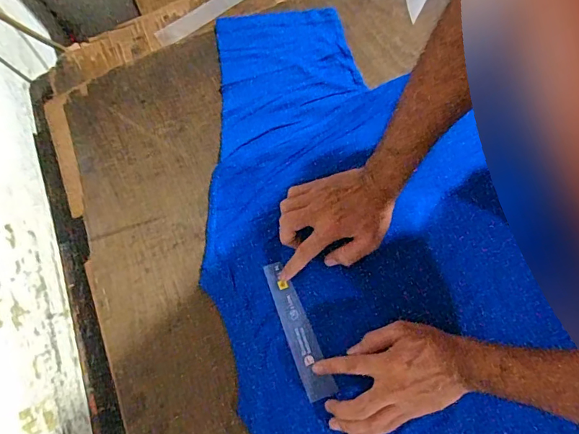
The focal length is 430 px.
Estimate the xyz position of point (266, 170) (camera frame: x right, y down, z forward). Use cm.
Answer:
(-2.9, -6.0, 56.8)

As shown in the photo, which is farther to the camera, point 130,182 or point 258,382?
point 130,182

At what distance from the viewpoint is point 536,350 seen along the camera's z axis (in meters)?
0.396

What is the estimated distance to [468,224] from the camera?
0.531 meters

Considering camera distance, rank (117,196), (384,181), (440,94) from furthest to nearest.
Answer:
(117,196), (384,181), (440,94)

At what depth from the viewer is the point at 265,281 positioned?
529 millimetres

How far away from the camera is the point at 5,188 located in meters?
0.546

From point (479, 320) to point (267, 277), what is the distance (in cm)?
25.5

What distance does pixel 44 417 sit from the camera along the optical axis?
47.1 cm

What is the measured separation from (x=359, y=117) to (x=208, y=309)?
12.22 inches

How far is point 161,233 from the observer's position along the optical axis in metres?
0.557

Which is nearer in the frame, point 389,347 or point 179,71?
point 389,347

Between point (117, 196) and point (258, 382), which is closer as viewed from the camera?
point (258, 382)

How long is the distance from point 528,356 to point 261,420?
289mm

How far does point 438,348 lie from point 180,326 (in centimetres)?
29.4

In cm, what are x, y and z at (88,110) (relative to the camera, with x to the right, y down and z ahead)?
(-27.3, -14.5, 61.6)

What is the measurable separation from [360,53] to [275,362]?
433 millimetres

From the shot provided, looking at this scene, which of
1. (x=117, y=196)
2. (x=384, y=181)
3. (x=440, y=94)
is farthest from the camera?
(x=117, y=196)

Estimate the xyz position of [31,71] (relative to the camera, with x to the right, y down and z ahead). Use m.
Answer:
(-0.399, -0.226, 0.709)

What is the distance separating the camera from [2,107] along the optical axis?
1.987ft

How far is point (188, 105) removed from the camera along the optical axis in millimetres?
604

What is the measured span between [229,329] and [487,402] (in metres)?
0.303

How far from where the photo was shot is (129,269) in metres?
0.546
